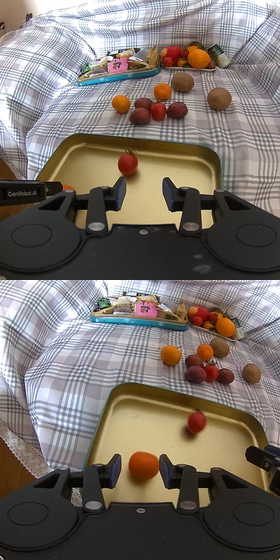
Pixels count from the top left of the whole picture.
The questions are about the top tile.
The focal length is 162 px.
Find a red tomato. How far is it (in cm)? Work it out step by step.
Position in the image: (128, 164)
Endpoints: (123, 153), (132, 175)
Size in the image = √((132 - 123)² + (175 - 153)²) = 24 px
Real size ≈ 4.0 cm
Distance = focal length · real size / size in the image = 162 · 4.0 / 24 = 27.0 cm
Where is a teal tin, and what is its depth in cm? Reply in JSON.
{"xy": [119, 77], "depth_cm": 49.1}
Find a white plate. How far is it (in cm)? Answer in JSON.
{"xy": [190, 69], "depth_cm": 47.6}
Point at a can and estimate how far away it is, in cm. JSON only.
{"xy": [219, 55], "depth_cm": 48.9}
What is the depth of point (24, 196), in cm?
10.5
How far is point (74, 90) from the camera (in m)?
0.506
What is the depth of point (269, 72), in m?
0.286
